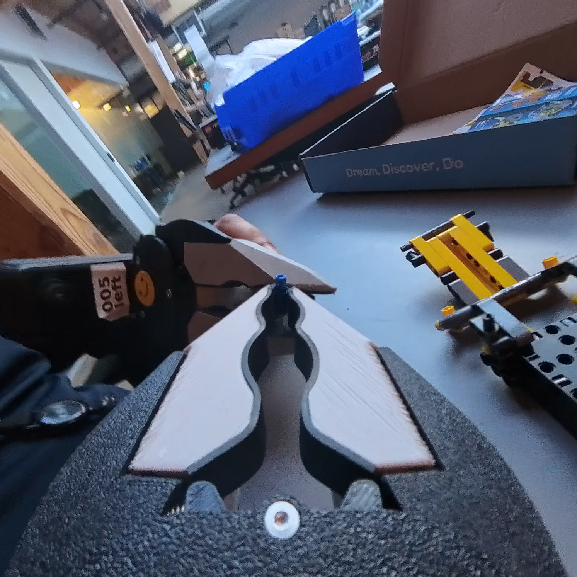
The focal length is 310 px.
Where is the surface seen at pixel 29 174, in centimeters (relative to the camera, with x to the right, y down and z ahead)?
(-59.8, -25.5, 74.0)

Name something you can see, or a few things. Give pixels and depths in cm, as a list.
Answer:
- tiny blue plastic connector pin (279, 282): 14.0 cm

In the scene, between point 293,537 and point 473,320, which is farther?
point 473,320

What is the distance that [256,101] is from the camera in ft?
2.032

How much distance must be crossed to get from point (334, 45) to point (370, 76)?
9.2 centimetres

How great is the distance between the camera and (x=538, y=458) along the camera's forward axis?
0.130m

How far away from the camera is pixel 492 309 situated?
160 mm

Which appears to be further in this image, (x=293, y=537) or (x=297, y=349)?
(x=297, y=349)

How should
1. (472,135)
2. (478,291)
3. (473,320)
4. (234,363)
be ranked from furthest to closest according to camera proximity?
(472,135)
(478,291)
(473,320)
(234,363)

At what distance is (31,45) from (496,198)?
228.64 inches

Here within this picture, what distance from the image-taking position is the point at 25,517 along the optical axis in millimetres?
158

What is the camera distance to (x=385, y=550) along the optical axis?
0.044m

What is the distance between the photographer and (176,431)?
0.067 metres

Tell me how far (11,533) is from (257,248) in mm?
201

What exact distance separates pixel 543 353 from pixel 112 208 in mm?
4872

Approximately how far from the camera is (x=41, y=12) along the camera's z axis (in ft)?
15.612

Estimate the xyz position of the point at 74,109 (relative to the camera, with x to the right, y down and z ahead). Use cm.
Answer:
(-279.7, -228.3, 428.8)

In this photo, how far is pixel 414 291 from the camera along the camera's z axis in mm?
247
